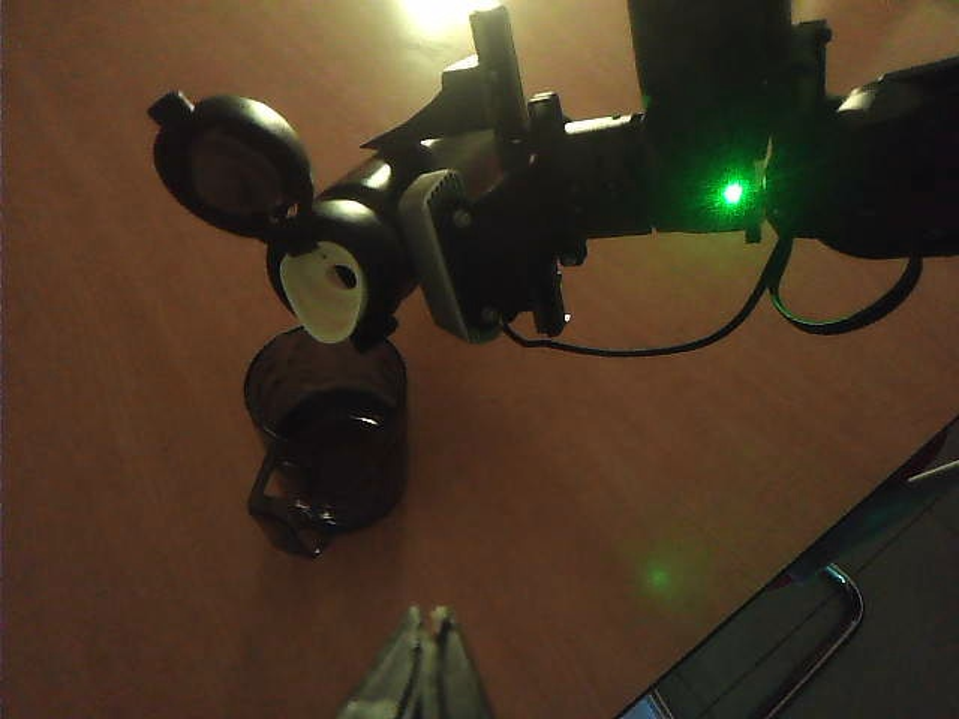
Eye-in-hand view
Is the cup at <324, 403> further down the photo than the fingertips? no
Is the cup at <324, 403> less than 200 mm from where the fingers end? no
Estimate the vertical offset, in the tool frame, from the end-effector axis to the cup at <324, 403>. down by 131 mm
